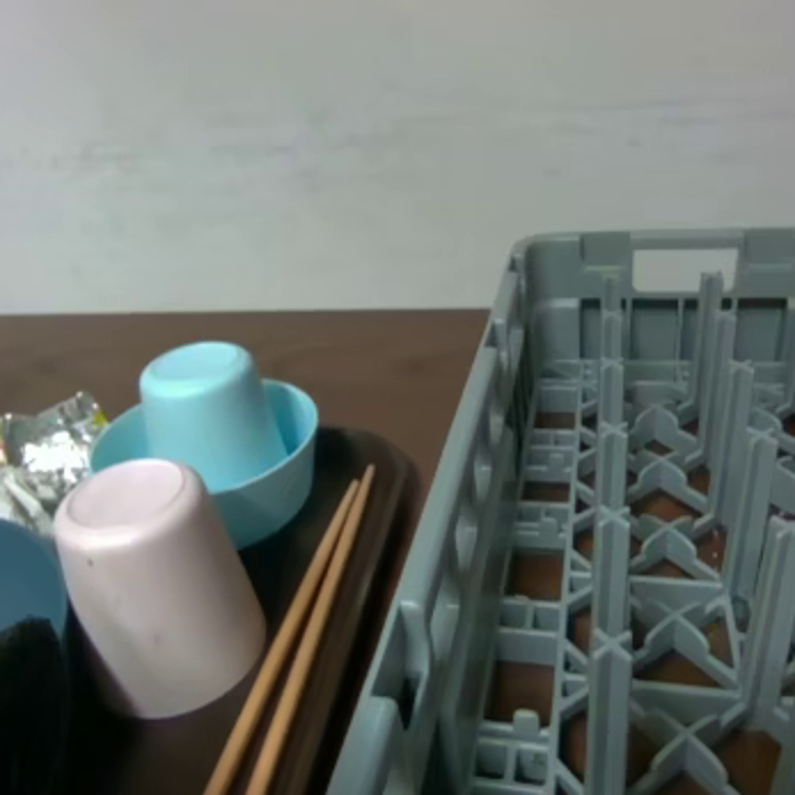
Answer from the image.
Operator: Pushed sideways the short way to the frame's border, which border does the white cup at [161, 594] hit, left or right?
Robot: Left.
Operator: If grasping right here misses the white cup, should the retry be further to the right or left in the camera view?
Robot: Left.
